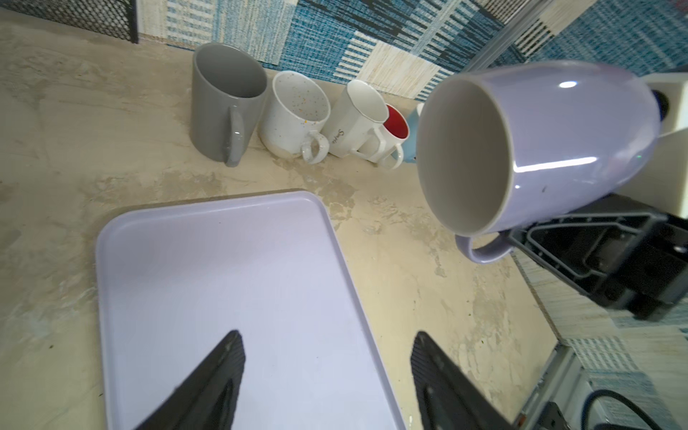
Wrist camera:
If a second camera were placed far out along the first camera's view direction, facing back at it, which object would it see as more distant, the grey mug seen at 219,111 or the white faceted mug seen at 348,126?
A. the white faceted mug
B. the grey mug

B

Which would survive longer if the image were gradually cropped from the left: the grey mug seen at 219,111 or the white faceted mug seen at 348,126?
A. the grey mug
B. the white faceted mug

B

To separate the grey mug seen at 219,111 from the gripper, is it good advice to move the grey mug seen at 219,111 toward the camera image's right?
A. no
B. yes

A

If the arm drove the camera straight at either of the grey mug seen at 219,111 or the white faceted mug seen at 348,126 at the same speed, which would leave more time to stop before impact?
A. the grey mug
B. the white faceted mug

B

